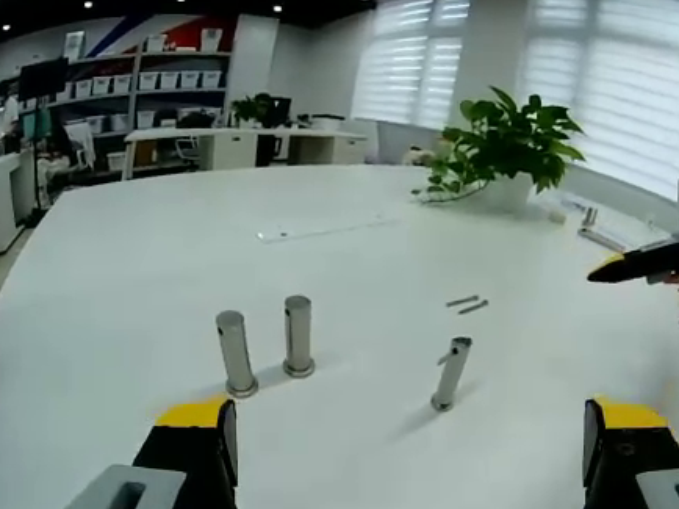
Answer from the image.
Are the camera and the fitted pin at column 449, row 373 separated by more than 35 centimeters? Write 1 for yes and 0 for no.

0

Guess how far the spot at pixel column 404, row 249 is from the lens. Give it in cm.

51.5 centimeters

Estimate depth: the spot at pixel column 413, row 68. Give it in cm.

315.9 centimeters

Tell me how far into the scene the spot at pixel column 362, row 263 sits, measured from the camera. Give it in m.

0.454 meters

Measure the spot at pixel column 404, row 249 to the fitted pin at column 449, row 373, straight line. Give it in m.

0.318 meters

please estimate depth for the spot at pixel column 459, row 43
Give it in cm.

262.5 centimeters

